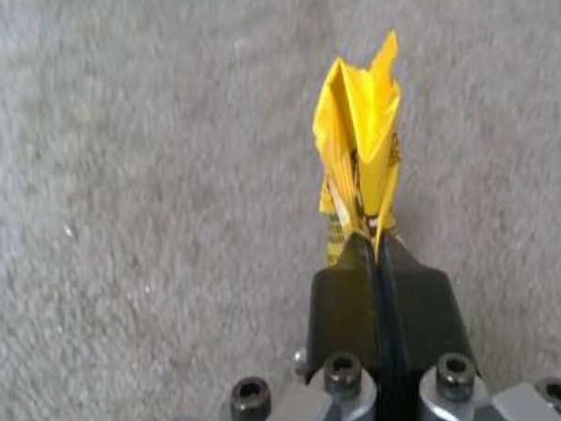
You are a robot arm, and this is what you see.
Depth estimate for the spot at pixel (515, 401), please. The spot at pixel (515, 401) sits about 7.4 centimetres away.
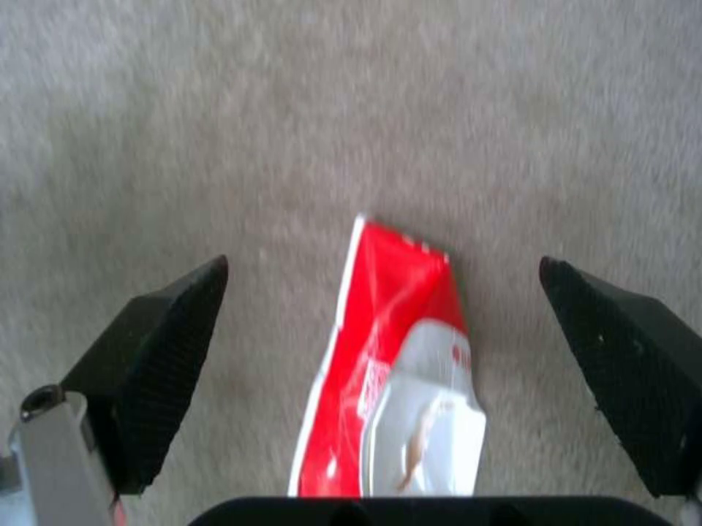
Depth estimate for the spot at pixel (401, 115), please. The spot at pixel (401, 115) sits about 26.0 centimetres away.
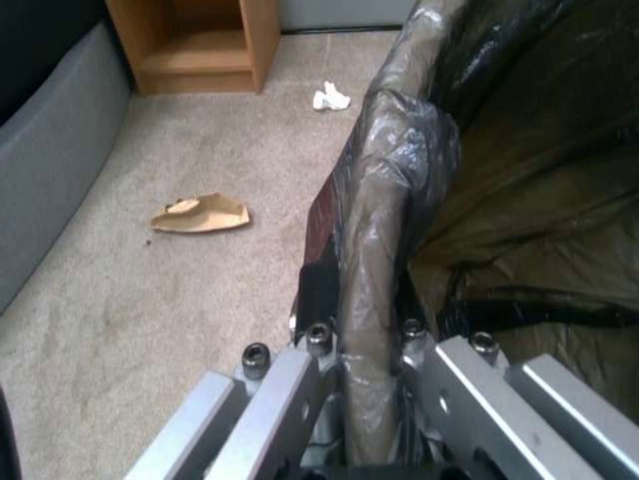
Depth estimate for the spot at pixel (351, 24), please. The spot at pixel (351, 24) sits about 118.2 centimetres away.
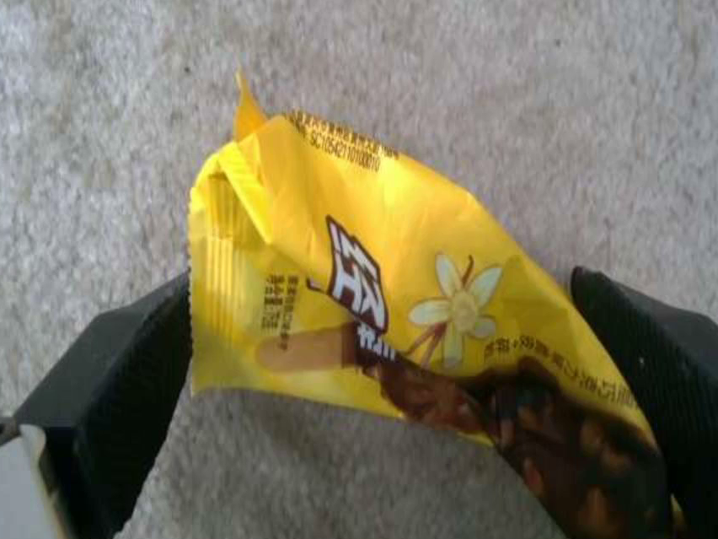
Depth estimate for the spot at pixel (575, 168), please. The spot at pixel (575, 168) sits about 13.2 centimetres away.
